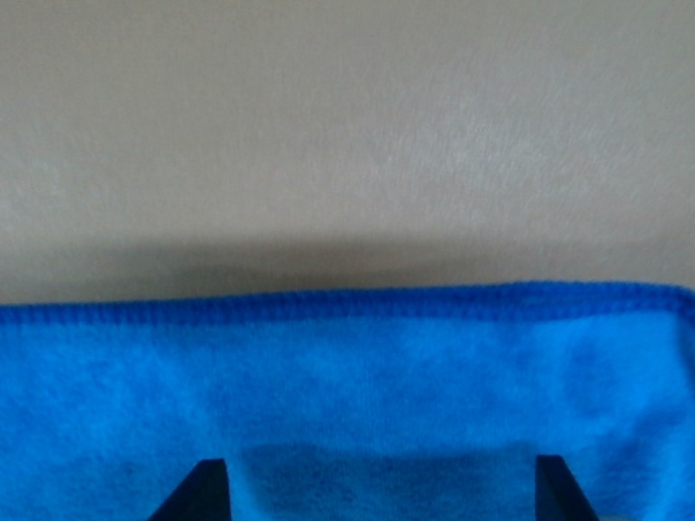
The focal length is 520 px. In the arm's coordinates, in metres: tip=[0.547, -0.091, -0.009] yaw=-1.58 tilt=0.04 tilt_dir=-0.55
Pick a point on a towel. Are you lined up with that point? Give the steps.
Towel: at (379, 420)
Spot straight below the gripper: (383, 467)
Gap right in the picture ≈ 0.000 m
Gap up in the picture ≈ 0.018 m
Picture right, in the arm's axes = (cos(yaw), sin(yaw)) = (cos(-1.58), sin(-1.58)) = (-0.009, -1.000)
Picture up, in the arm's axes = (-sin(yaw), cos(yaw)) = (1.000, -0.009)
Move = gap right × picture right + gap up × picture up = 0.000 × (-0.009, -1.000) + 0.018 × (1.000, -0.009) = (0.018, 0.000) m
Goal = tip + move = (0.547, -0.091) + (0.018, 0.000) = (0.565, -0.091) m
Length of the move = √(0.018² + 0.000²) = 0.018 m
Lined up (within 0.02 m)? 0.018 < 0.02, so yes
